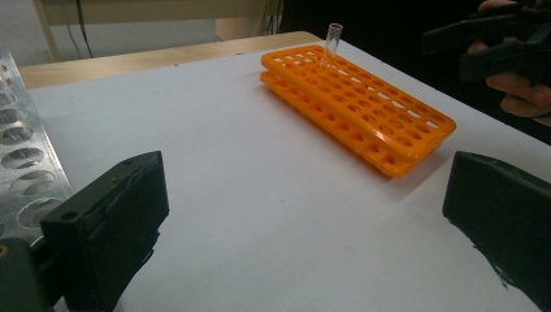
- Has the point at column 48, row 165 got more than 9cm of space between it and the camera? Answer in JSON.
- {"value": true}
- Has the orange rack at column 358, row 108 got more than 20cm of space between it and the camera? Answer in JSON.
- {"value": true}
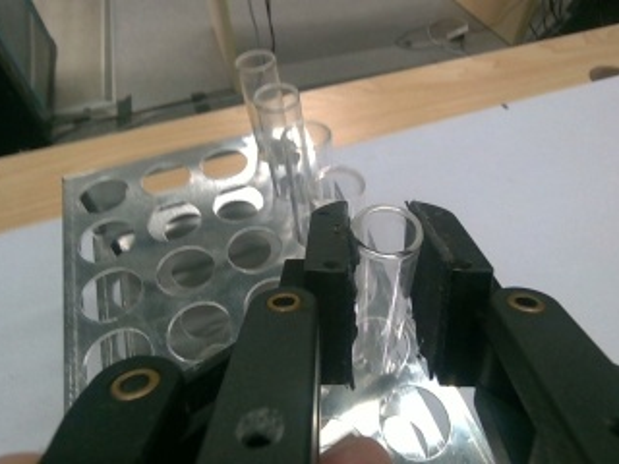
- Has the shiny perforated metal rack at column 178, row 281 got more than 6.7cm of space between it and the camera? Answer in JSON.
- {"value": true}
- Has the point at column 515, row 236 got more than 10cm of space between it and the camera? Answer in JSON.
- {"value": true}
